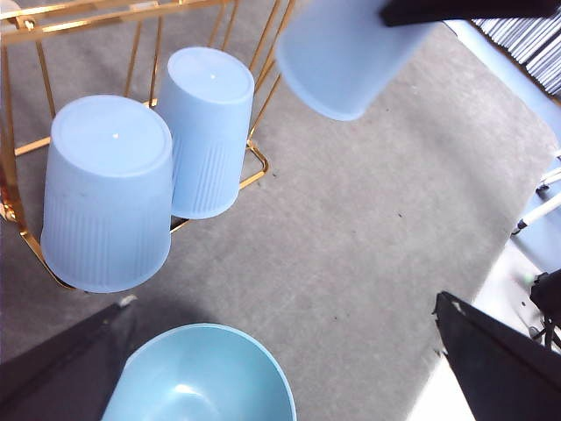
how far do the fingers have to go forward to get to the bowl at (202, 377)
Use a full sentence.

Measured along the approach axis, the fingertips are short of the bowl at (202, 377) by 12.3 centimetres.

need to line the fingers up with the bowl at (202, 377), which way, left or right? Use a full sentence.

In the photo, the bowl at (202, 377) is found to the left of the gripper.

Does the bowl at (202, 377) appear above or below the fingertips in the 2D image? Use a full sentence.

The bowl at (202, 377) appears below the fingertips in the 2D image.

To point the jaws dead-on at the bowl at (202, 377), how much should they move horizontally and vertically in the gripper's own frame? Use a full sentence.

The sideways and vertical offset from the gripper's axis to the bowl at (202, 377) is 6.2 centimetres to the left and 14.2 centimetres down.

